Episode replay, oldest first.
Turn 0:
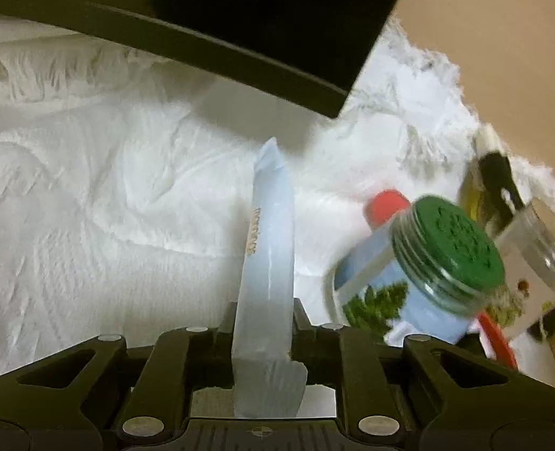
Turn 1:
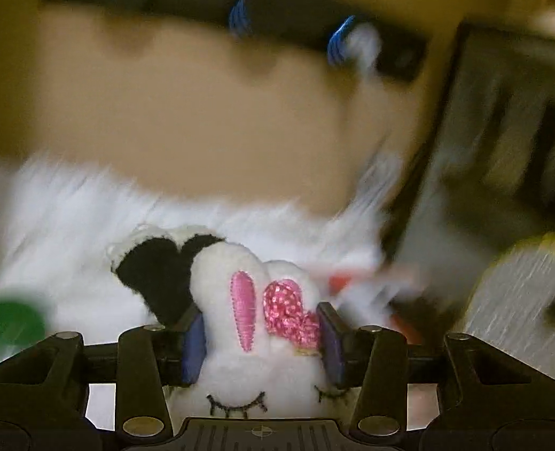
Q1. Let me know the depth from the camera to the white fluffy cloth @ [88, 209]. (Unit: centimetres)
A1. roughly 38.1 centimetres

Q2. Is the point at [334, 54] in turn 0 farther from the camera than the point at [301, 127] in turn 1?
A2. nope

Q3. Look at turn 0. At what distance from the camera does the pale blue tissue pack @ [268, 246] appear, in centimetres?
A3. roughly 14.6 centimetres

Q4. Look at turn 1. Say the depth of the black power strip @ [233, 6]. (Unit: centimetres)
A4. roughly 39.2 centimetres

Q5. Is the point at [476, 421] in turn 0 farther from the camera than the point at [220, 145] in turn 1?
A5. nope

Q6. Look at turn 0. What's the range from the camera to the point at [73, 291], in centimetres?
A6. roughly 15.8 centimetres

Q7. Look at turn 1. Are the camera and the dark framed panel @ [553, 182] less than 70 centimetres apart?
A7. yep

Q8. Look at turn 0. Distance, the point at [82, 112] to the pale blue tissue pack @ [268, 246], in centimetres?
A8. roughly 13.2 centimetres

